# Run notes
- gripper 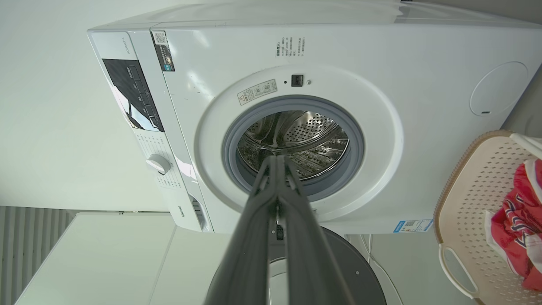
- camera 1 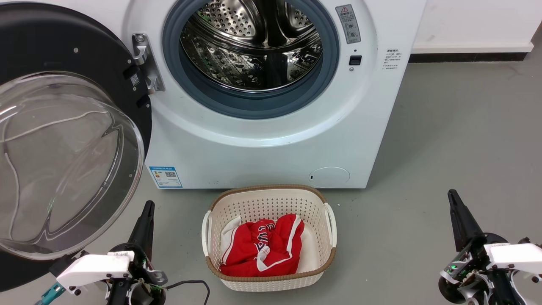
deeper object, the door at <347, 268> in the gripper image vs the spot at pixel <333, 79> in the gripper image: the door at <347, 268> in the gripper image
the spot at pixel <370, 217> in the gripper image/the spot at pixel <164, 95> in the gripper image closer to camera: the spot at pixel <164, 95> in the gripper image
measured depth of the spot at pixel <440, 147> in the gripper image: 0.488 metres
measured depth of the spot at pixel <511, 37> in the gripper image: 0.342 metres
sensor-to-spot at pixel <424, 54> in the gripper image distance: 0.363 metres
